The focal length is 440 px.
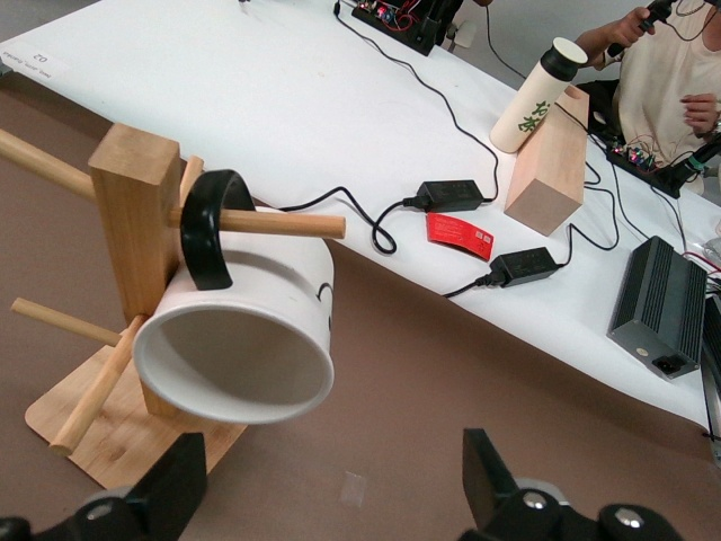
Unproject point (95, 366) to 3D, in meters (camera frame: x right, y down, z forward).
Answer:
(-0.261, 0.089, 0.420)

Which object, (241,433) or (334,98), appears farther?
(334,98)

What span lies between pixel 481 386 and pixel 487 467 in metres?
0.469

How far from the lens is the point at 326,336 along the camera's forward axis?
213mm

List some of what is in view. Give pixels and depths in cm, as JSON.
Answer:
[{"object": "red card", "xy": [460, 234], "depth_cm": 69.6}, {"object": "cream bottle", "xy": [539, 95], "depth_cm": 79.4}, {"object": "dark grey box", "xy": [659, 307], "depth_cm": 69.0}, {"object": "wooden block", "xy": [549, 169], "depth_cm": 73.8}]

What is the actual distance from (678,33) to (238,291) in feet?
4.735

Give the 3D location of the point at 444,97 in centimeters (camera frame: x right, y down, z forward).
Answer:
(17.1, -37.9, 92.6)

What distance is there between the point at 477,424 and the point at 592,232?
0.504 meters

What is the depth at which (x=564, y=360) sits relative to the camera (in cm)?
64.4

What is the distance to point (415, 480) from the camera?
18.63 inches

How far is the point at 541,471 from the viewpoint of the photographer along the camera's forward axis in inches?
20.79

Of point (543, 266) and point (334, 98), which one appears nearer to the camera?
point (543, 266)

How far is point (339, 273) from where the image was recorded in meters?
0.589

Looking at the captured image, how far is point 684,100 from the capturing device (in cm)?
110.7

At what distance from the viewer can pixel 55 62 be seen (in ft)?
2.068

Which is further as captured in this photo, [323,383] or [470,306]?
[470,306]

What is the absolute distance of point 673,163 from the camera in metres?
1.016

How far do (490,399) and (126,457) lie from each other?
41.3 cm
